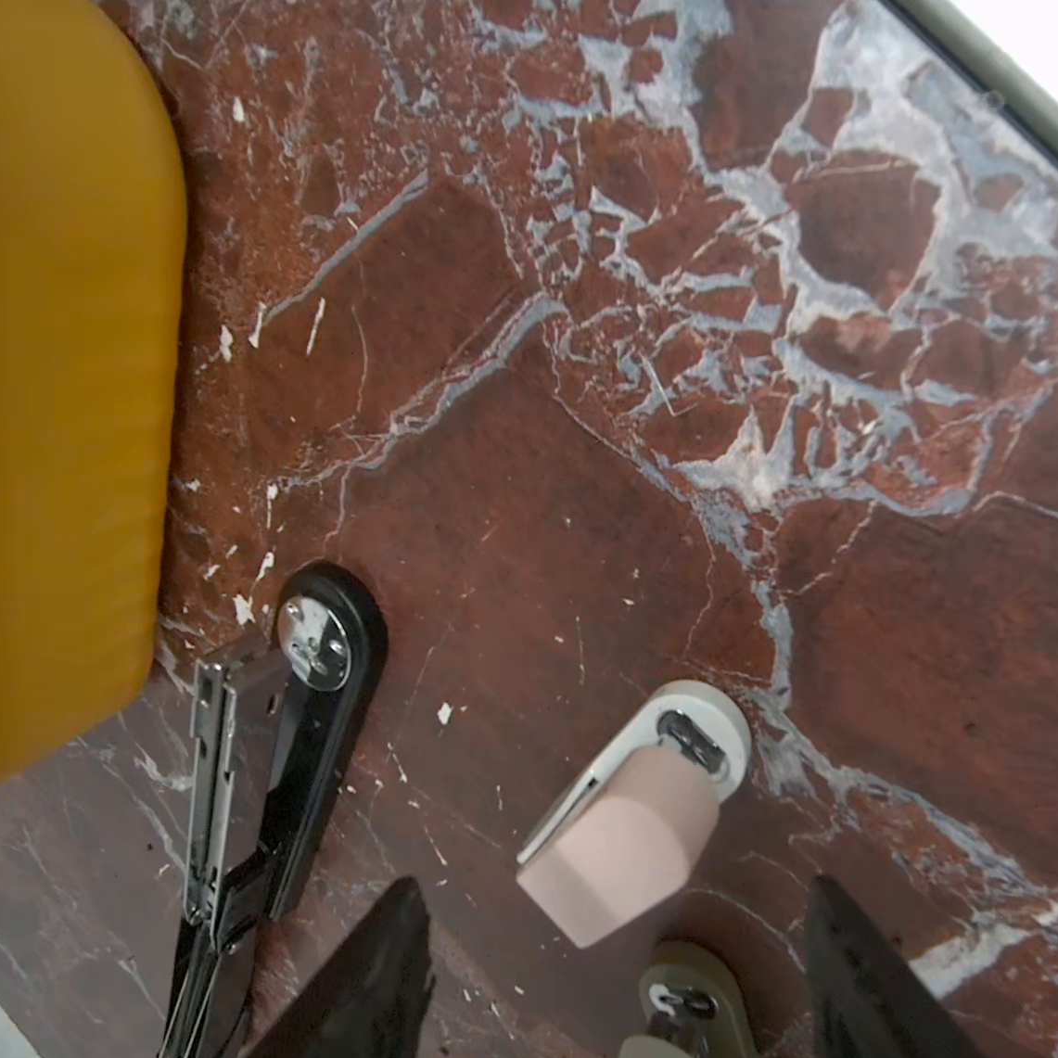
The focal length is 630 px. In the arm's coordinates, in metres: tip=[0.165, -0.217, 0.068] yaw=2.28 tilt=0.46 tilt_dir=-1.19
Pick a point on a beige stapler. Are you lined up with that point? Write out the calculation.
Beige stapler: pixel (687, 1030)
Where the gripper would land: (671, 799)
Offset right in the picture ~ -0.001 m
Offset up in the picture ~ -0.084 m
Picture right, in the arm's axes = (cos(yaw), sin(yaw)) = (cos(2.28), sin(2.28)) = (-0.651, 0.759)
Picture up, in the arm's axes = (-sin(yaw), cos(yaw)) = (-0.759, -0.651)
Move = offset right * picture right + offset up * picture up = -0.001 * (-0.651, 0.759) + (-0.084) * (-0.759, -0.651) = (0.064, 0.054) m
Goal = tip + move = (0.165, -0.217) + (0.064, 0.054) = (0.229, -0.163) m
Length of the move = sqrt(0.064**2 + 0.054**2) = 0.084 m
Lined up (within 0.02 m)? 0.084 >= 0.02, so no
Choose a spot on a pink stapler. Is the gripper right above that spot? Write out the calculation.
Pink stapler: pixel (624, 838)
Where the gripper would land: (671, 799)
Offset right in the picture ~ -0.008 m
Offset up in the picture ~ -0.009 m
Picture right, in the arm's axes = (cos(yaw), sin(yaw)) = (cos(2.28), sin(2.28)) = (-0.651, 0.759)
Picture up, in the arm's axes = (-sin(yaw), cos(yaw)) = (-0.759, -0.651)
Move = offset right * picture right + offset up * picture up = -0.008 * (-0.651, 0.759) + (-0.009) * (-0.759, -0.651) = (0.012, 0.000) m
Goal = tip + move = (0.165, -0.217) + (0.012, 0.000) = (0.177, -0.217) m
Length of the move = sqrt(0.012**2 + 0.000**2) = 0.012 m
Lined up (within 0.02 m)? 0.012 < 0.02, so yes
